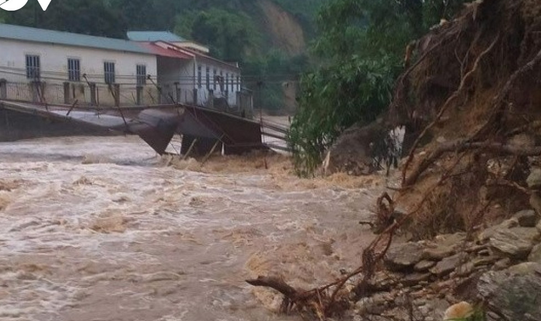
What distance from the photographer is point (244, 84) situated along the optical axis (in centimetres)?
2958

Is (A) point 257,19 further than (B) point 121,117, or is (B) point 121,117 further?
(A) point 257,19

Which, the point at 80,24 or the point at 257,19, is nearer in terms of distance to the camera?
the point at 80,24

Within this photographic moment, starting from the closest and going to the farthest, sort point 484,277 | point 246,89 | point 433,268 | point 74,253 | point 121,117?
point 484,277 → point 433,268 → point 74,253 → point 121,117 → point 246,89

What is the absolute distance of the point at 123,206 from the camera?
37.2ft

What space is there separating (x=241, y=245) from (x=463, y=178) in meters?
3.15

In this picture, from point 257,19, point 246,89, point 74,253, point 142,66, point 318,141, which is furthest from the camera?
point 257,19

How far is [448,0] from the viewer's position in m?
12.3

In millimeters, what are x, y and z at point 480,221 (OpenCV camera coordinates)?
(1865, 538, 6061)

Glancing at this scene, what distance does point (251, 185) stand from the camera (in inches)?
555

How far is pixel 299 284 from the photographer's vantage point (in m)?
6.84

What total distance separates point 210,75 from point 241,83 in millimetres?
12912

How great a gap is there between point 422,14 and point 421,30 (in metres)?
0.48

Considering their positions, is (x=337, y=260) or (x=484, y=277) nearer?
(x=484, y=277)

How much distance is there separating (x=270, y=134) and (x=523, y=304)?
47.7 ft

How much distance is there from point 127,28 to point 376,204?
34733mm

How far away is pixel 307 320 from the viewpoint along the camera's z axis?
573 cm

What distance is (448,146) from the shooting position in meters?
6.61

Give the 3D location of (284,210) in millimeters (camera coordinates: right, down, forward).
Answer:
(229, 801, 11026)

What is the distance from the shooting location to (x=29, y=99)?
2719cm

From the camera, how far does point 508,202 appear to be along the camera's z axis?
607 centimetres

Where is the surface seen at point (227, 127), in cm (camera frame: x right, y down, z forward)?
(-116, -88, 1826)

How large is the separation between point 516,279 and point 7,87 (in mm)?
25711
